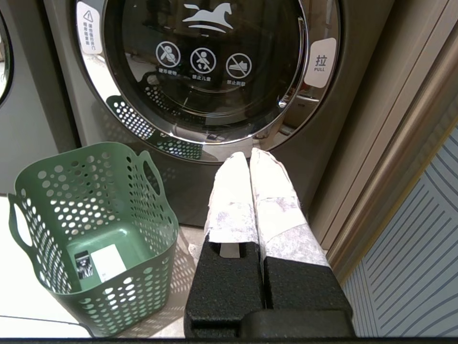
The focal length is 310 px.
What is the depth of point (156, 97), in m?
0.713
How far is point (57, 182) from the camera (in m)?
0.812
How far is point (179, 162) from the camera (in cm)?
83.3
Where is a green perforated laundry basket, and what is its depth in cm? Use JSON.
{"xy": [95, 229], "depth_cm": 95.3}
